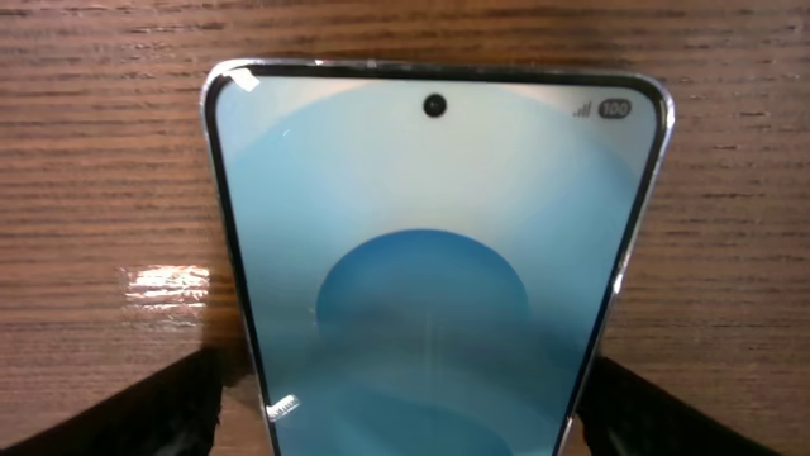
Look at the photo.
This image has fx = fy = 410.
Distance, please: fingertips to the phone at column 430, row 253.
Answer: approx. 3.7 cm
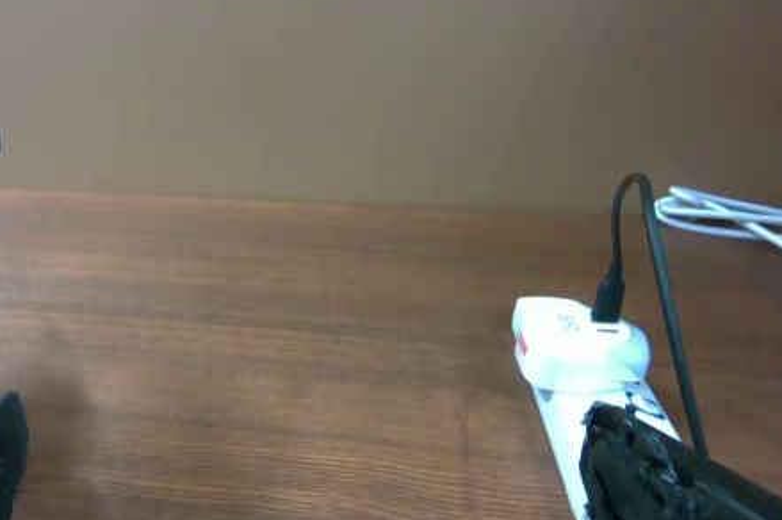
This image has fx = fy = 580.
Distance, please: fingertips to the socket at column 579, row 353.
Answer: approx. 28.0 cm
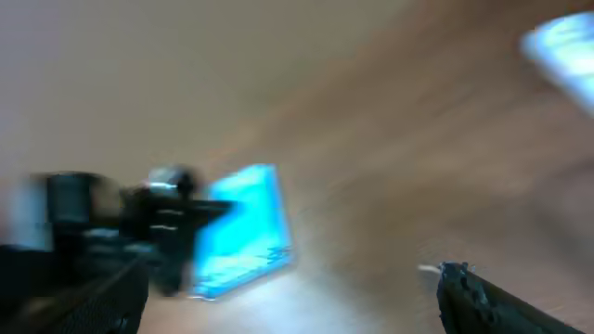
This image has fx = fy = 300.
Distance, please: fingertips to the phone at column 243, row 231.
Answer: approx. 17.2 cm
